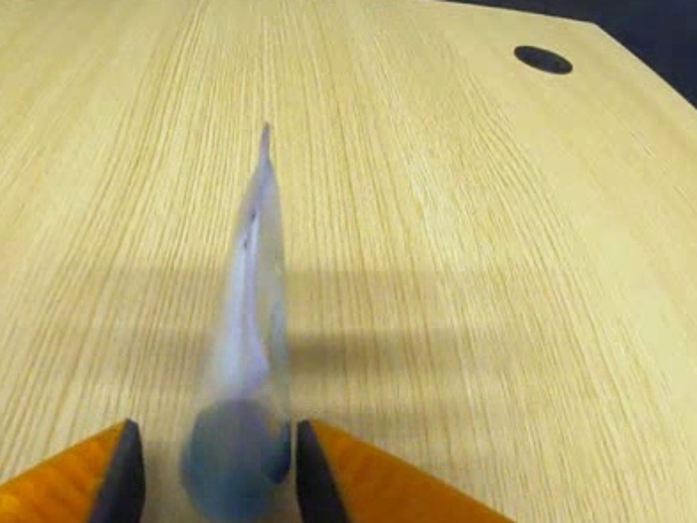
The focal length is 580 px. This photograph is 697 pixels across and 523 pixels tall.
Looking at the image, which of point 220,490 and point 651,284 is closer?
point 220,490

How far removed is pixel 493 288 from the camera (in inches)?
9.80

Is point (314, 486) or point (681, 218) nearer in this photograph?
point (314, 486)

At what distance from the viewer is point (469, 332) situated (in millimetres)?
229

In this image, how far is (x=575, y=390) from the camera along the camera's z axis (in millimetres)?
214

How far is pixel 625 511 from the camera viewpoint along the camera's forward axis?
6.94 inches

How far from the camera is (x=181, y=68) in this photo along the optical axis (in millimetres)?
353

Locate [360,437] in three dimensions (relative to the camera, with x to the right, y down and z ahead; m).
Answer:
(0.007, 0.068, 0.188)

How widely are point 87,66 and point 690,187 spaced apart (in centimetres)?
43.2

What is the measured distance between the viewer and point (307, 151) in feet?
0.991

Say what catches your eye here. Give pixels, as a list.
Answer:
- tube [254,332]

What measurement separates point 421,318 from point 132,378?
115 millimetres

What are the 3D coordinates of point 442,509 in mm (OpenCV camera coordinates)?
(23, 60, 111)

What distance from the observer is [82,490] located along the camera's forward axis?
107 millimetres

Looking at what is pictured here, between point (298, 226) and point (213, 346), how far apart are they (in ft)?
0.274

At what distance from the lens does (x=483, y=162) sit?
12.55 inches

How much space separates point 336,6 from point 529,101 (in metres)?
0.215

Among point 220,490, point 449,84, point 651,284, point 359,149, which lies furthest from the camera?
point 449,84
